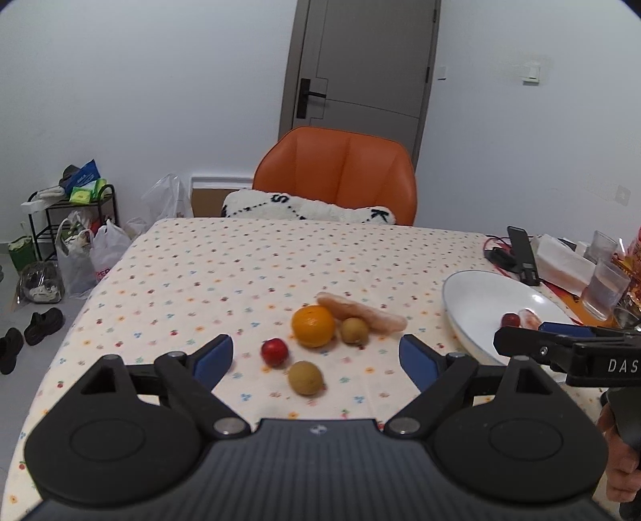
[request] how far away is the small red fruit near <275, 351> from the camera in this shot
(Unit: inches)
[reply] 9 inches
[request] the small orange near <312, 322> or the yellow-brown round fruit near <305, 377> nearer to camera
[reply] the yellow-brown round fruit
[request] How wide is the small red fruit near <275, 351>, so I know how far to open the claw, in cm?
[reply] 2 centimeters
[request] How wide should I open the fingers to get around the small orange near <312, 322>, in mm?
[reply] 37 millimeters
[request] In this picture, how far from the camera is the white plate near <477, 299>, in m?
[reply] 0.35 meters
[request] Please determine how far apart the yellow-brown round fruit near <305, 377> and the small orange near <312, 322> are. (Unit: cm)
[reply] 5 centimeters
